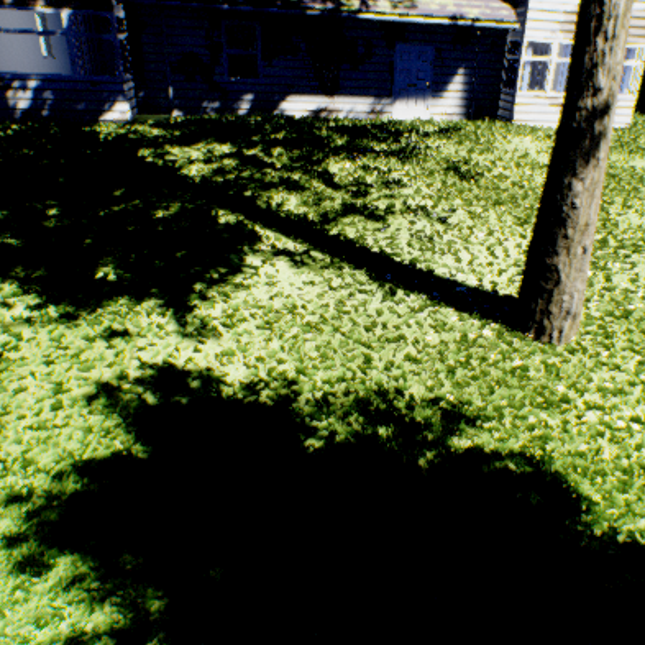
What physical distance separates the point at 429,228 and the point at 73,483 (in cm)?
634

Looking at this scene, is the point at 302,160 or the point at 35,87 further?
the point at 35,87

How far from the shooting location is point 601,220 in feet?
30.6

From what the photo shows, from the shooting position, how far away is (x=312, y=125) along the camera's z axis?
14.2 meters

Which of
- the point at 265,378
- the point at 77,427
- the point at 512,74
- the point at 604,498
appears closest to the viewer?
the point at 604,498

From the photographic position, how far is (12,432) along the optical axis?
538 centimetres

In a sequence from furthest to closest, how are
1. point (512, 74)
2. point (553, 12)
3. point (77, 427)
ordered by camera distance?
point (512, 74) → point (553, 12) → point (77, 427)

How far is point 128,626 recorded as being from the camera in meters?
3.89

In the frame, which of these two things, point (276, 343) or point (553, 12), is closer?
point (276, 343)

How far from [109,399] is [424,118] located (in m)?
13.6

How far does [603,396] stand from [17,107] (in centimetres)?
1483

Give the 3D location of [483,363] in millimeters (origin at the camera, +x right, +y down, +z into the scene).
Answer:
(1873, 457, 5931)

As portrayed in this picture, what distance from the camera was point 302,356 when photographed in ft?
20.4

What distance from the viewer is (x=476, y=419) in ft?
17.6

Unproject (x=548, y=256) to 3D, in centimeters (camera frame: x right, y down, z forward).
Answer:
(270, -79, 590)

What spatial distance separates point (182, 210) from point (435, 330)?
4.78 metres

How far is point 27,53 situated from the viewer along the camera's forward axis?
18.9 m

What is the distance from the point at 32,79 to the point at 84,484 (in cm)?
1254

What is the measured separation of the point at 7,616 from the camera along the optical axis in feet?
13.1

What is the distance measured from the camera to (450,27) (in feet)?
47.6

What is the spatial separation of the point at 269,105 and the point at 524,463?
43.9 ft

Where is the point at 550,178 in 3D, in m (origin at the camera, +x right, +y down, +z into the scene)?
(2.63, -1.67, 5.62)
